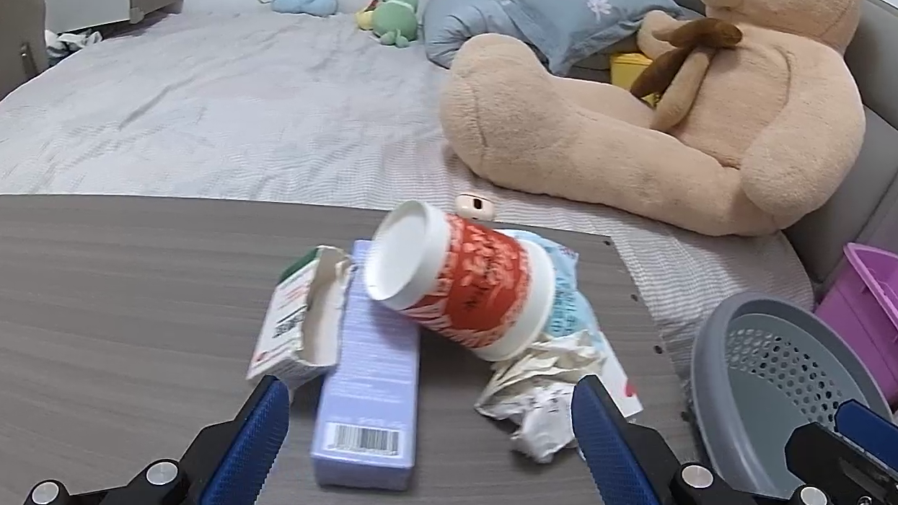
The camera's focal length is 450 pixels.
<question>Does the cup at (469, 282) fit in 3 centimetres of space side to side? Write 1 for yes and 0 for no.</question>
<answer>0</answer>
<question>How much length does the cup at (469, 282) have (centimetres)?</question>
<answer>9.9 centimetres</answer>
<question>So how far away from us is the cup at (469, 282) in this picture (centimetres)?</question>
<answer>20.3 centimetres</answer>
